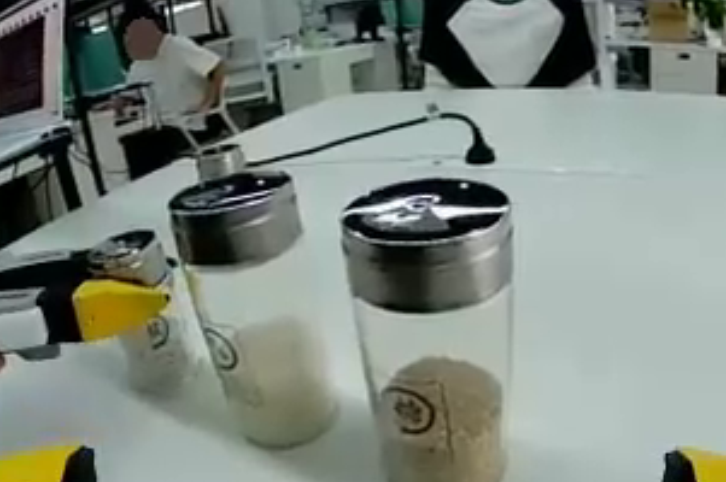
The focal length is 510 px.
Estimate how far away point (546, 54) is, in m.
1.237
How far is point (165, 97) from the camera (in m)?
2.315
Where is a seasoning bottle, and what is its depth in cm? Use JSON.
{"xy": [428, 242], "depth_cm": 14.0}
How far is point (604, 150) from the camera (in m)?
0.597
